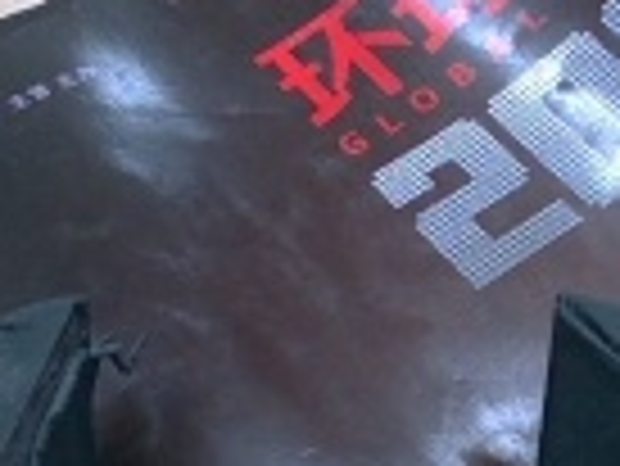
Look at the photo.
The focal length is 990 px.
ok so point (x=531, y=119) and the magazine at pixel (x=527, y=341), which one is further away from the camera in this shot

point (x=531, y=119)

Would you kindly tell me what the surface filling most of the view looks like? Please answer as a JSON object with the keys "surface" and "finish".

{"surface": "dark printed cover", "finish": "glossy"}

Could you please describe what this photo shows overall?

A dark, glossy printed surface, which looks like the cover of a magazine or book, fills most of the view and reflects light in several bright patches. Printed text and large numerals run diagonally across the upper right. The two dark fingers of a gripper reach in from the lower left and lower right corners.

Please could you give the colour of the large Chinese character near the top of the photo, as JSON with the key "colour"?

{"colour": "red"}

